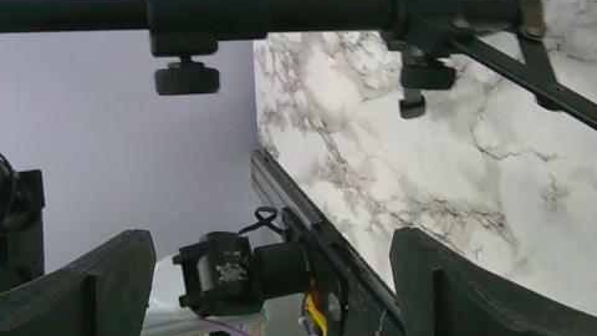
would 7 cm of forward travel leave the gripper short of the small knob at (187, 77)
no

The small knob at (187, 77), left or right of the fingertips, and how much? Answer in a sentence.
It's 2.7 cm left.

